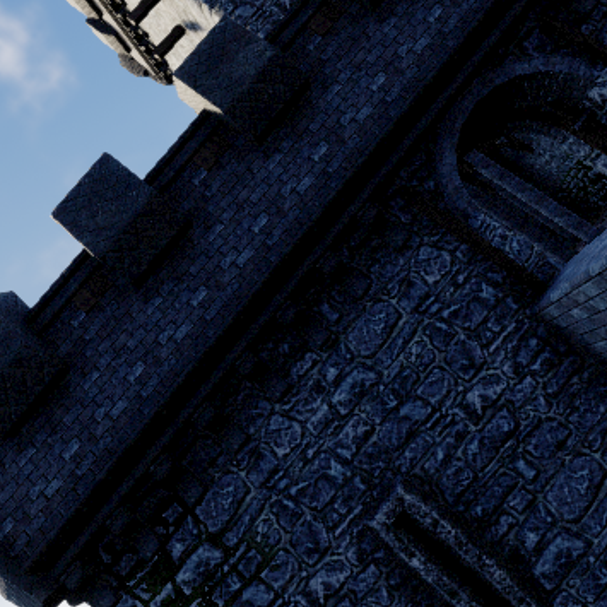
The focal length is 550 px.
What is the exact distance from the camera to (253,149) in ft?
29.1

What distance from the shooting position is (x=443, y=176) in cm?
864

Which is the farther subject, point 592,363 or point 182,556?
point 182,556

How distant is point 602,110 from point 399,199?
12.4 feet

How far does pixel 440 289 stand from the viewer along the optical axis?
8.44 meters

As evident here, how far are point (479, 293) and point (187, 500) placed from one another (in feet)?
17.8

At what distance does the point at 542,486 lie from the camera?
7.74 metres

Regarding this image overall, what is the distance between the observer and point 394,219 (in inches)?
345

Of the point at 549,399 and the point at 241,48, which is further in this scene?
the point at 241,48

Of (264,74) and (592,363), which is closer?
(592,363)

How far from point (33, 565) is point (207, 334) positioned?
4.17 metres

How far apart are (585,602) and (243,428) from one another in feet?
17.2

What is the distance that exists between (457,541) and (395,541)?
833 millimetres

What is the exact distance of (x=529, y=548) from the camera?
25.1 ft

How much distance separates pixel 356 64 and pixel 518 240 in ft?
12.7

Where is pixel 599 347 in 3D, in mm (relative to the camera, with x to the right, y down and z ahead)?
(3957, 576, 7246)

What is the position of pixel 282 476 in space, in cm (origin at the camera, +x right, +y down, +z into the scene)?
(-29, 257, 840)

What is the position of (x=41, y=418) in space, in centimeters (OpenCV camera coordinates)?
(-406, 176, 873)

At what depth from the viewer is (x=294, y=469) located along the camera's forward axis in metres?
8.39

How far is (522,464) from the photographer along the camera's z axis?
7828 mm

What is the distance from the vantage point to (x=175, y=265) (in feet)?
28.8
